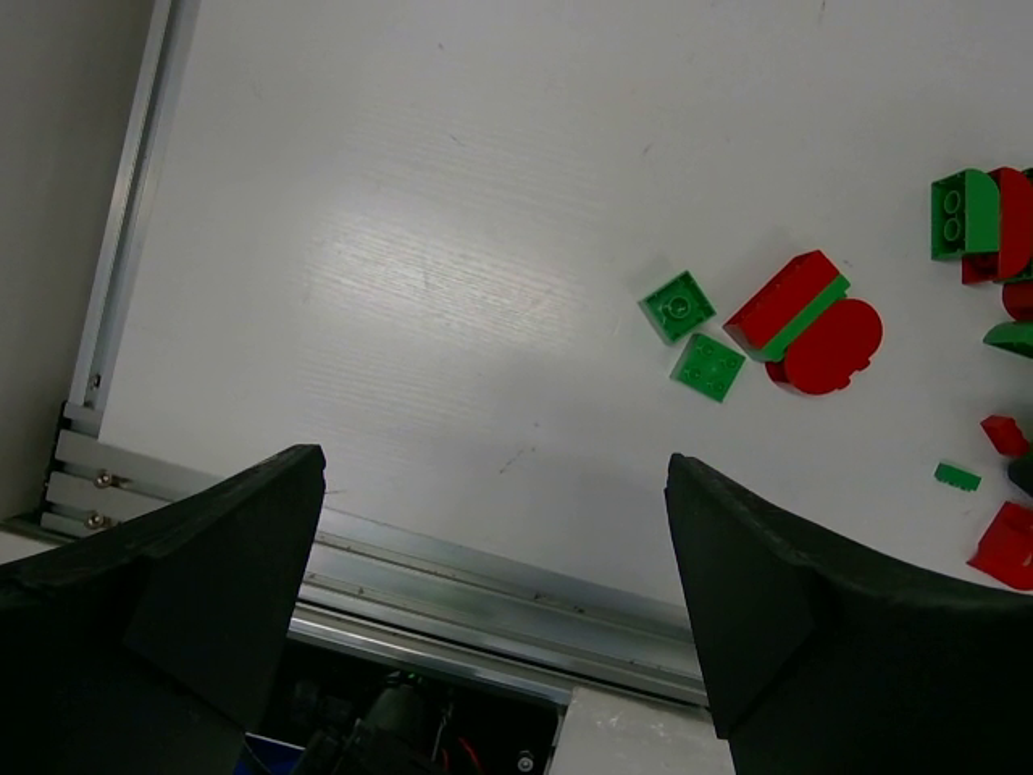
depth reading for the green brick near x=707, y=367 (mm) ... 381
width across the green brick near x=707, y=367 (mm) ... 34
